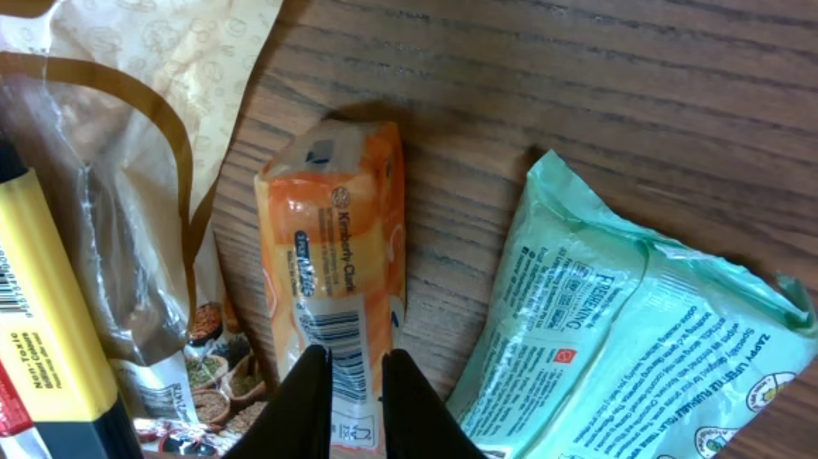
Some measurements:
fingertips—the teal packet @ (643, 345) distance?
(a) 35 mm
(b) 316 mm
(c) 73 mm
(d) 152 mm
c
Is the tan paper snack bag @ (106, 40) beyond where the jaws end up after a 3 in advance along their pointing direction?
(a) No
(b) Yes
a
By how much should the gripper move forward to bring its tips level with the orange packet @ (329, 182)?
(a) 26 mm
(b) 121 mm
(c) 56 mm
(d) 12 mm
d
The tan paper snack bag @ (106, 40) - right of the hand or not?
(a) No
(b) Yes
a
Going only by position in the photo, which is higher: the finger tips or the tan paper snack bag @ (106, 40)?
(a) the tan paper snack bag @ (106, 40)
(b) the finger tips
a
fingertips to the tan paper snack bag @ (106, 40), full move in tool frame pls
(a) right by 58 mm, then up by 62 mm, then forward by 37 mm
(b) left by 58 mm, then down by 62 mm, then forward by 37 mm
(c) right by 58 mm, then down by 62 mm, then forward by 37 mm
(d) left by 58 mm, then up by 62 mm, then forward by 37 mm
d
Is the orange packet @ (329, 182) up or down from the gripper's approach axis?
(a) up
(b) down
a
